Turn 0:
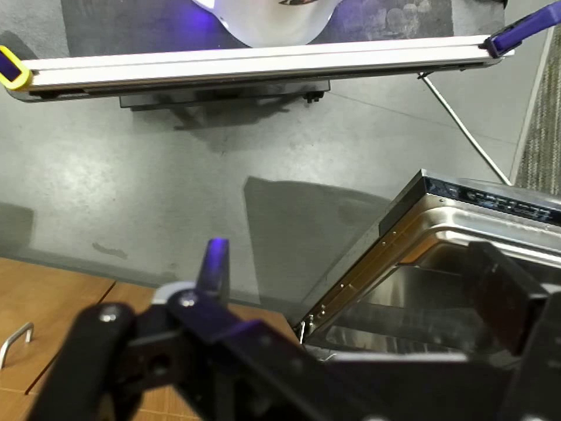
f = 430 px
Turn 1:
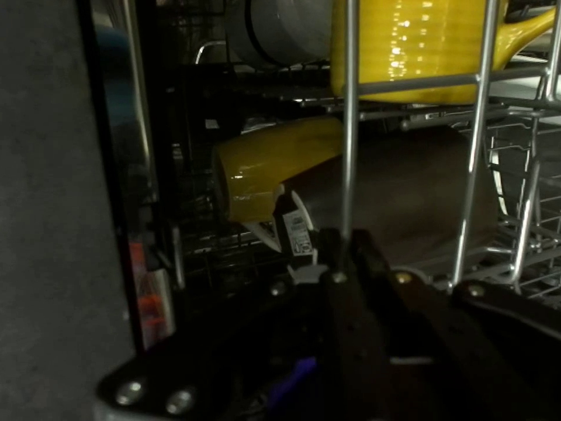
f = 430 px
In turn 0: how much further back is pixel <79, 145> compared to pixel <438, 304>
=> About 26.5 cm
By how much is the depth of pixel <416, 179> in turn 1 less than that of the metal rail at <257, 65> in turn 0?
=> 26.2 cm
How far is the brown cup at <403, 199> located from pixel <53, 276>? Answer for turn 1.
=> About 17.6 cm
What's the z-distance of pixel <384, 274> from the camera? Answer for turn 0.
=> About 77.9 cm
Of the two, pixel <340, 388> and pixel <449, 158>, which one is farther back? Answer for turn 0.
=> Pixel <449, 158>
